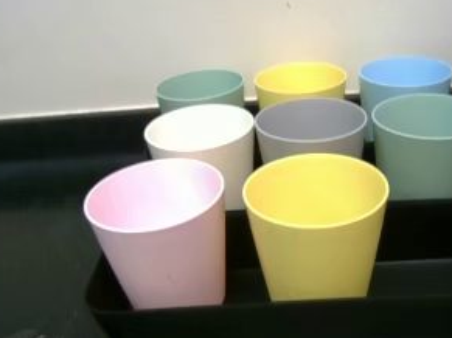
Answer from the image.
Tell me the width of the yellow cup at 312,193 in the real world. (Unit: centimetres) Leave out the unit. 6.6
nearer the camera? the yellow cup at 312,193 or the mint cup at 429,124 yellow cup
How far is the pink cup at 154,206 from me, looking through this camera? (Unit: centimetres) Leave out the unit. 31.2
